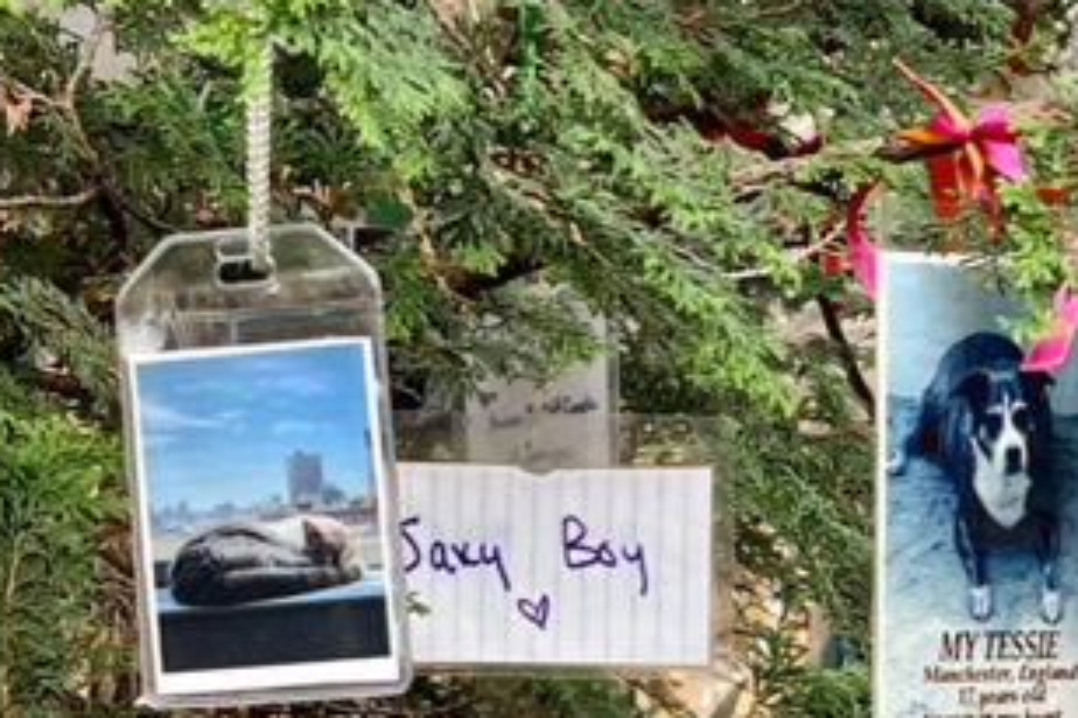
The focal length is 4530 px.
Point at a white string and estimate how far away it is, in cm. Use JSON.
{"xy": [260, 54], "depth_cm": 102.5}
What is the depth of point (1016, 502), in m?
1.165
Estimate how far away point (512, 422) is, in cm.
131.8
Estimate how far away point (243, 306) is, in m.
1.101
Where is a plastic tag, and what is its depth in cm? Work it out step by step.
Location: (260, 471)
Edge pixels: (243, 232), (274, 705)
Span in the image = √((274 - 243)² + (705 - 232)²) = 474 px
True span ≈ 11.4 cm
Depth = focal length · true span / span in the image = 4530 · 11.4 / 474 = 108.9 cm
